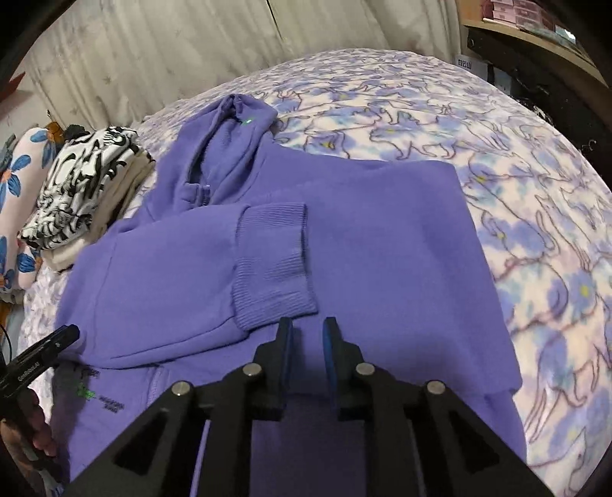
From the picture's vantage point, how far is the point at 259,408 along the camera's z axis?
64 millimetres

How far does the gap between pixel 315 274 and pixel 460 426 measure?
0.399 feet

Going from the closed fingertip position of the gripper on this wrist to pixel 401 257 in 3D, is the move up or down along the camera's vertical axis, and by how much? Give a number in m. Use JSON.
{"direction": "up", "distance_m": 0.041}

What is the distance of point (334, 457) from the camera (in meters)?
0.090

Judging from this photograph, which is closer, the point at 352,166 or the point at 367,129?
the point at 352,166

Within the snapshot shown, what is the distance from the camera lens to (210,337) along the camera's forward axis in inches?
5.36

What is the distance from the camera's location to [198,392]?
0.221 ft

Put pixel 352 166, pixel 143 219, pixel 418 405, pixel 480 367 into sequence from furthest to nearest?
pixel 143 219 → pixel 352 166 → pixel 480 367 → pixel 418 405

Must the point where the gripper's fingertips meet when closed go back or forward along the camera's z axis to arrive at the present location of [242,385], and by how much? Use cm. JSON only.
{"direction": "back", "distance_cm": 6.1}

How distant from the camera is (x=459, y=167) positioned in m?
0.205

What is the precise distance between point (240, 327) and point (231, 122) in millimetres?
359

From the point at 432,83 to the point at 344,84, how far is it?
20.7cm

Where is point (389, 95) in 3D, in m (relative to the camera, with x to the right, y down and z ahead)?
(0.153, -0.311, 0.333)

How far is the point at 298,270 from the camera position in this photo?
0.498 ft

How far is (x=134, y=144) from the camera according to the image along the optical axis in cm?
31.9

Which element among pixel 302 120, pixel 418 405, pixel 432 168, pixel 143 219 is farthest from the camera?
pixel 302 120

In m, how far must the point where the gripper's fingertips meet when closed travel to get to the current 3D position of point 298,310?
0.014

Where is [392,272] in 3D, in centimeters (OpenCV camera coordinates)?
(5.4, 0.5, 14.1)

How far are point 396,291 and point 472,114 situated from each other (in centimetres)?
38.3

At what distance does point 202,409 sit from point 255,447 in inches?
2.68

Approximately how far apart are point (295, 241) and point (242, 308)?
0.193ft

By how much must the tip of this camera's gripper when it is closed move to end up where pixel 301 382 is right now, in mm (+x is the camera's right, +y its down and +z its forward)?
(-4, 29, -12)

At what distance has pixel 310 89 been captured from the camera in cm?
40.6

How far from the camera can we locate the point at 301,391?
0.115m

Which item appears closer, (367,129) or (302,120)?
(367,129)

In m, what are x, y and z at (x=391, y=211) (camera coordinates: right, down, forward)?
(0.064, -0.039, 0.168)

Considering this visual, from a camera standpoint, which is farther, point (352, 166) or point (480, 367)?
point (352, 166)
